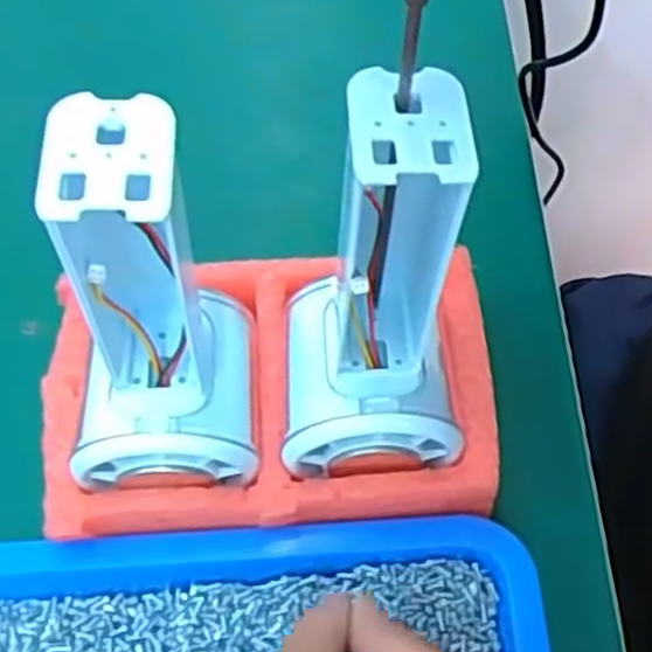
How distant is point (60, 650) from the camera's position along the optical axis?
0.912 feet

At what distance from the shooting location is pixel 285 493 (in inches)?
10.49

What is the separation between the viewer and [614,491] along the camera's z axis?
400mm

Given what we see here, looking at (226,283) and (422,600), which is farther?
(226,283)

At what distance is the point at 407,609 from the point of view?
10.73 inches

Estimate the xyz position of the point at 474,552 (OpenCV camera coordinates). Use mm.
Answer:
(48, 73, 273)

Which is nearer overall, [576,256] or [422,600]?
[422,600]

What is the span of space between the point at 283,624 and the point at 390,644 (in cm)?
7.5

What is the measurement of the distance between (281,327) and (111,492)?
7.6 cm

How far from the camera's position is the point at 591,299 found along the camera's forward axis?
1.637 feet

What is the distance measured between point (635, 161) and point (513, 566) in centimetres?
51.8

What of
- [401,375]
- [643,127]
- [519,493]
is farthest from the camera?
[643,127]

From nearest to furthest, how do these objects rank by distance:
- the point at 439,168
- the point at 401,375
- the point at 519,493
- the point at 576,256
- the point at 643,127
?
the point at 439,168, the point at 401,375, the point at 519,493, the point at 643,127, the point at 576,256

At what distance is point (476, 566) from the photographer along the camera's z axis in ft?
0.90

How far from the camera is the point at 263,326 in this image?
0.967ft

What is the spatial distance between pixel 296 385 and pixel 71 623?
106 millimetres

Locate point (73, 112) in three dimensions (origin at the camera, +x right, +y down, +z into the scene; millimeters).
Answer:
(-52, -44, 179)

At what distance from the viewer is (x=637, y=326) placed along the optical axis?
0.45 metres

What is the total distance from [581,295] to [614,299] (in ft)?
0.06

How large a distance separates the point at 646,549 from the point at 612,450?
54 mm

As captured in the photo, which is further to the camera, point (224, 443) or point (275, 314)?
point (275, 314)

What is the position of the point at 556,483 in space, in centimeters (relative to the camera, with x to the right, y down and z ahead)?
(7.8, 5.3, 28.6)

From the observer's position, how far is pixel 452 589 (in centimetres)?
27.3
